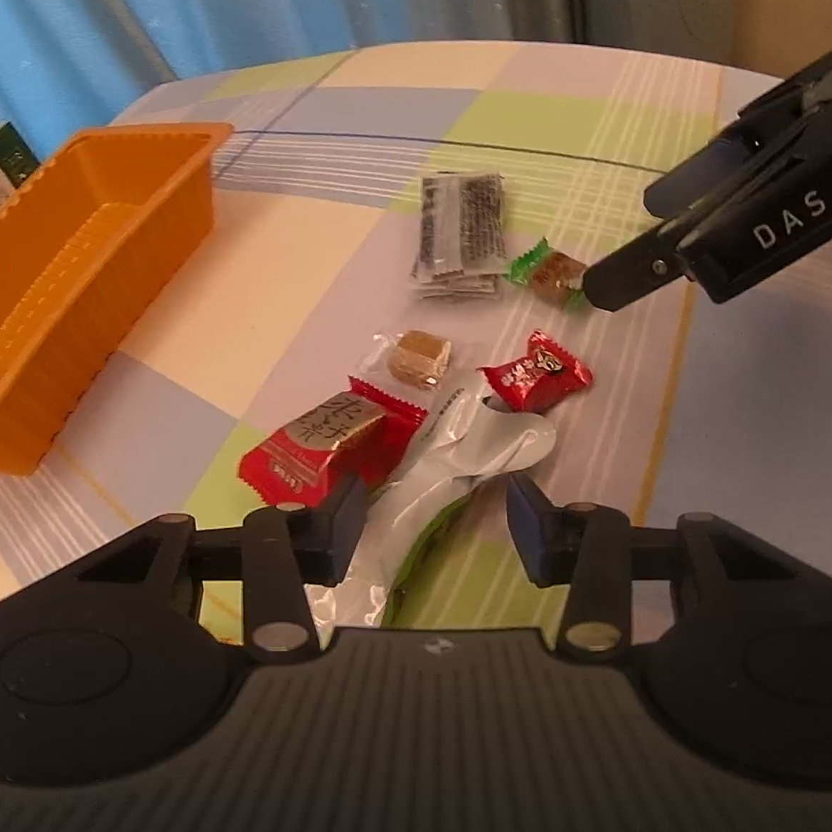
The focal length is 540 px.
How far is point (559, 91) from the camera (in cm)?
34.5
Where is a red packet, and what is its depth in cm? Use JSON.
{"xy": [327, 449], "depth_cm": 17.0}
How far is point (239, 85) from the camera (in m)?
0.508
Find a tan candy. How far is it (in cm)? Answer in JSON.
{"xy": [417, 359], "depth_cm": 21.5}
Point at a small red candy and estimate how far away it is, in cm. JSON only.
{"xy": [535, 377], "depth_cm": 18.9}
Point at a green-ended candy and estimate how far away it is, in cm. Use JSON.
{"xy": [549, 273], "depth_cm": 22.3}
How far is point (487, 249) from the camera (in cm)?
23.4
